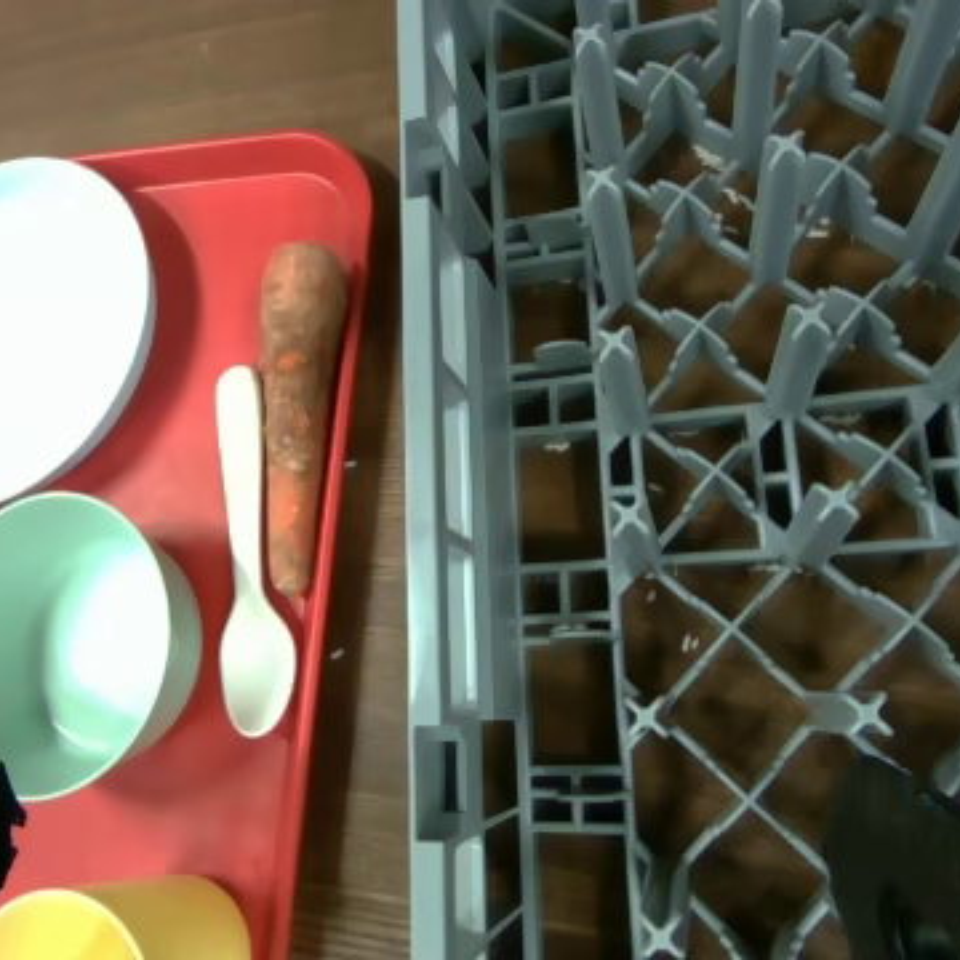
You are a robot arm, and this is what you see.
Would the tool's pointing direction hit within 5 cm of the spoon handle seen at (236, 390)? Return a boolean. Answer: false
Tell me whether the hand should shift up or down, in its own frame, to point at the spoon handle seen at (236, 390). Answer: down
